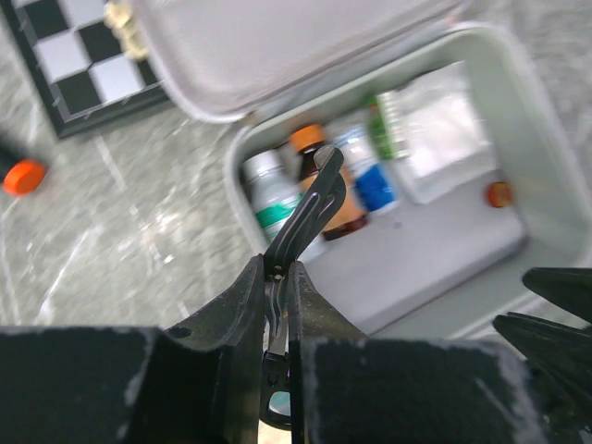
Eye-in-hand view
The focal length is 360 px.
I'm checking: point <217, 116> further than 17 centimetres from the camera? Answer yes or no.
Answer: yes
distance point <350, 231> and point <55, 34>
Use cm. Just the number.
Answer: 31.0
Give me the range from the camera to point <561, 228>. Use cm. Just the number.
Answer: 31.6
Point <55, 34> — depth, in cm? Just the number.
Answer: 31.5
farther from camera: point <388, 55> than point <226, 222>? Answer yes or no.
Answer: no
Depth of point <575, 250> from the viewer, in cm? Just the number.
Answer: 30.0
